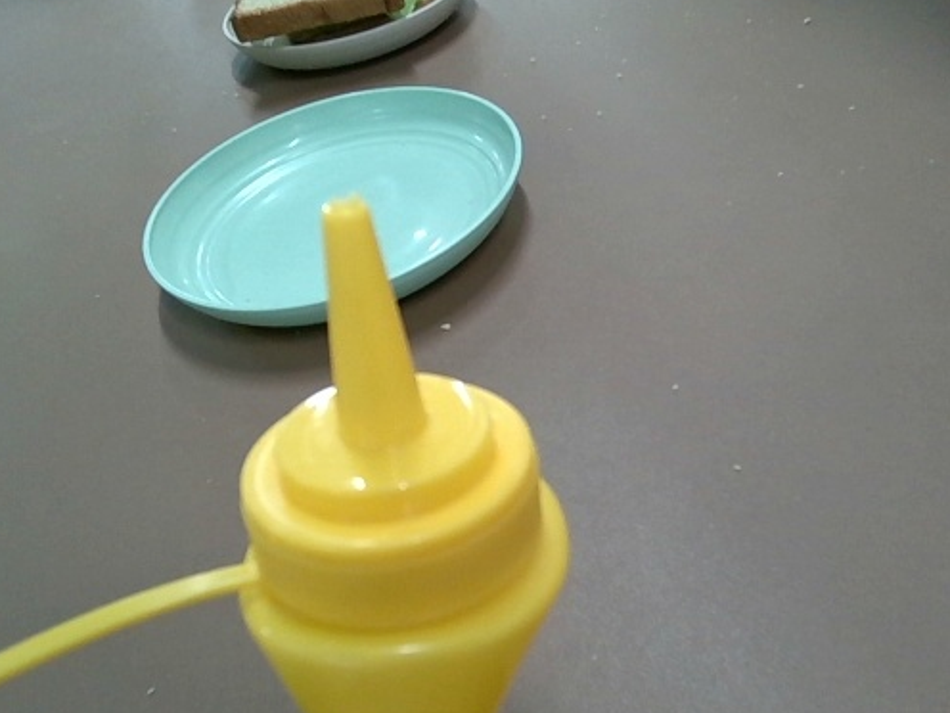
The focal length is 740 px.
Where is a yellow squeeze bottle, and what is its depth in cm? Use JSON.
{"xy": [407, 524], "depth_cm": 9.1}
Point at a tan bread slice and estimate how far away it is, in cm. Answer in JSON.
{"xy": [278, 2], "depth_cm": 48.8}
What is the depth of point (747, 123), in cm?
39.3
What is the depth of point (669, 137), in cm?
39.8
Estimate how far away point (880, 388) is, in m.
0.265
